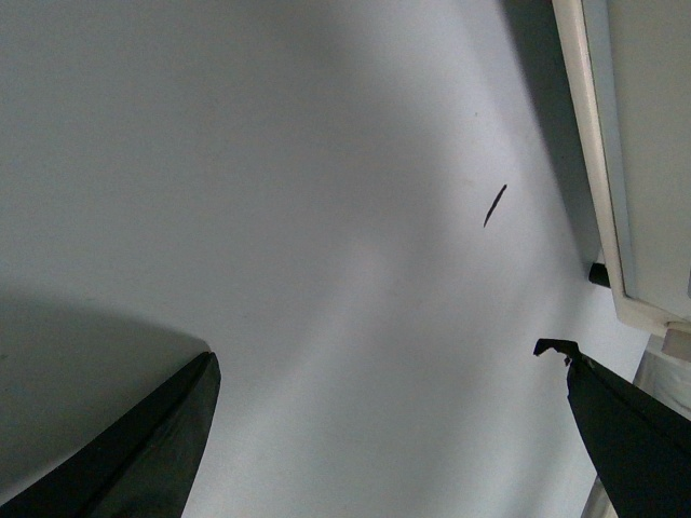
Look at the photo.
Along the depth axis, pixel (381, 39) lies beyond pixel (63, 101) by 44 mm.
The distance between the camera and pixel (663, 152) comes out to 151 mm.
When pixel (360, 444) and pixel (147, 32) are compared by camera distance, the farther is pixel (360, 444).
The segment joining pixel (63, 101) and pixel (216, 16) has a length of 32 mm.
